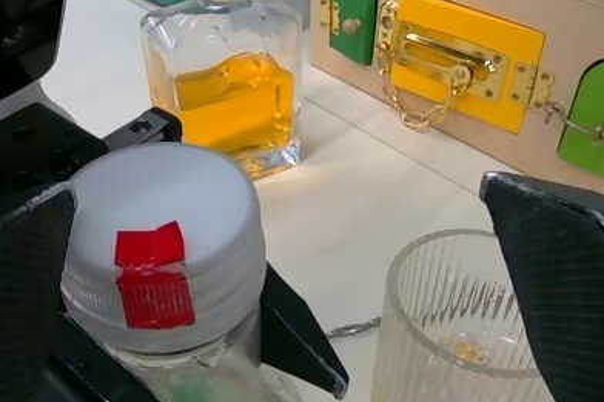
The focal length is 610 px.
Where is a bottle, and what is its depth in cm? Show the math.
Position in the image: (224, 50)
Edge pixels: (148, 72), (299, 72)
Size in pixels = 299 − 148 = 151 px
Physical size ≈ 9.6 cm
Distance = focal length × physical size / size in pixels = 610 × 9.6 / 151 = 38.8 cm
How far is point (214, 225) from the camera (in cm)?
10.9
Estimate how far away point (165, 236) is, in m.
0.107
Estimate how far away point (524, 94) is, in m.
0.374
